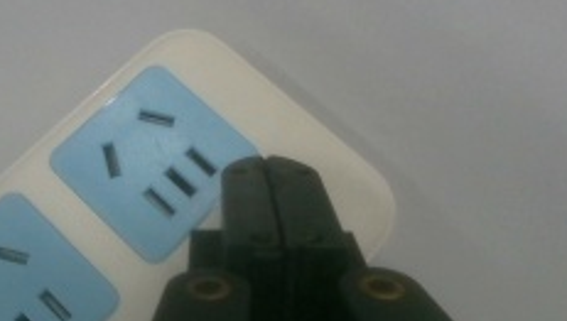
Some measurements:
Q: Taking depth into account, what's the distance between pixel <126, 175> and the end socket at <153, 160>? Roughly is fine.
A: 7 millimetres.
Q: Which has more distance from the camera: pixel <413, 273> or the end socket at <153, 160>?
A: Pixel <413, 273>.
Q: How far does pixel <126, 175> lie from the point of view of this shot? Roughly is fine.
A: 112 millimetres.
